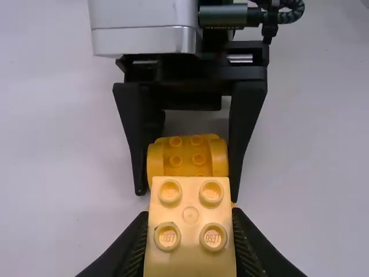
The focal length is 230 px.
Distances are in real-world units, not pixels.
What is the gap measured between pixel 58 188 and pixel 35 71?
16.4cm

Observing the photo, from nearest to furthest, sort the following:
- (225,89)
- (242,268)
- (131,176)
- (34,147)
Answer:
(242,268) < (225,89) < (131,176) < (34,147)

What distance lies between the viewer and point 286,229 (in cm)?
15.4

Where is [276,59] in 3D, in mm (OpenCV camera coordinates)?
(98, -91, 253)

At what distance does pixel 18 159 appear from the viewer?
0.197 meters

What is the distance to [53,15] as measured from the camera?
331 mm

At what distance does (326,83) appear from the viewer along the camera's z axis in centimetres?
22.9

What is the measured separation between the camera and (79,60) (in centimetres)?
26.9

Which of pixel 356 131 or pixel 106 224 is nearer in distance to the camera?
pixel 106 224

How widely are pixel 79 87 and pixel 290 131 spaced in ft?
0.721

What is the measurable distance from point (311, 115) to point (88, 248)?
0.214 metres

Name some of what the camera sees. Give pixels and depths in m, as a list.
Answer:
- pale yellow block (190, 249): 0.079 m

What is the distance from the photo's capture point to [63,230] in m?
0.161

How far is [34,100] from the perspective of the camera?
23.6 centimetres

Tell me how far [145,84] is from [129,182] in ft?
0.261

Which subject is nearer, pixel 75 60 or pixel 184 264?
pixel 184 264

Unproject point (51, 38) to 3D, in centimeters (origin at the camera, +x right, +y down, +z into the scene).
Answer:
(-18.5, -13.7, 29.9)

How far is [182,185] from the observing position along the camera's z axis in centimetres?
9.2
